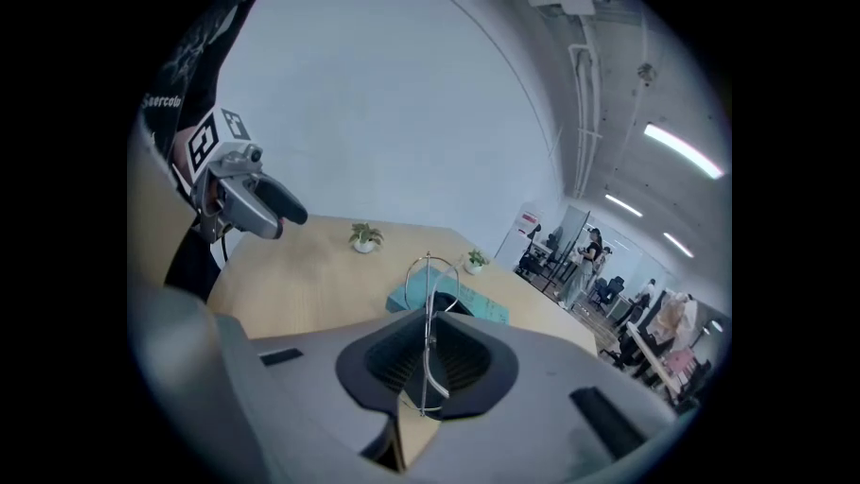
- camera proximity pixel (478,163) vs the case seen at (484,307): the case seen at (484,307)
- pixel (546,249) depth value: 2469 millimeters
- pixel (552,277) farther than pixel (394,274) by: 1658 millimeters
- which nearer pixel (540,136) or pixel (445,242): pixel (445,242)
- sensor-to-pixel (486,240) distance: 1546 millimeters
